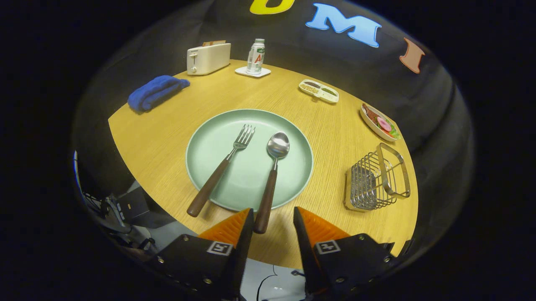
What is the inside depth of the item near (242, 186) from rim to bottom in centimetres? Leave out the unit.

2.4

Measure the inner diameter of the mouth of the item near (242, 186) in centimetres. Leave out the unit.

19.5

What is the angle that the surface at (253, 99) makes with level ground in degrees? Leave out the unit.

0

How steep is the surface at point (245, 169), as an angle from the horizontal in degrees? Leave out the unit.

1

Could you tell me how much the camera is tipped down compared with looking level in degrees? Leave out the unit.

54

